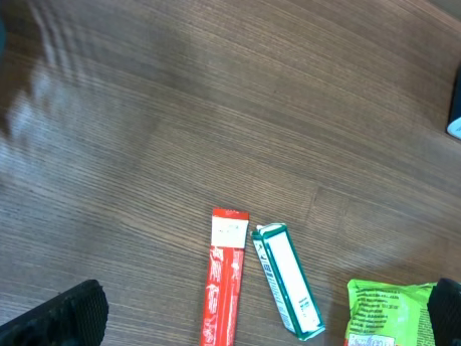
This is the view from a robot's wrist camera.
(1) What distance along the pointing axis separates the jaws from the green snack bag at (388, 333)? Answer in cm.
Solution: Close to 14.1 cm.
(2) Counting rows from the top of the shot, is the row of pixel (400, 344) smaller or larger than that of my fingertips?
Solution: The row number is larger for pixel (400, 344).
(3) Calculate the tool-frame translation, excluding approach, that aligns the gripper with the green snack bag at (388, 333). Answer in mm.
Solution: The gripper should go 112 mm right and 190 mm down.
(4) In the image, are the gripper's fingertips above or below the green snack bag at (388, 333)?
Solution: In the image, the gripper's fingertips are above the green snack bag at (388, 333).
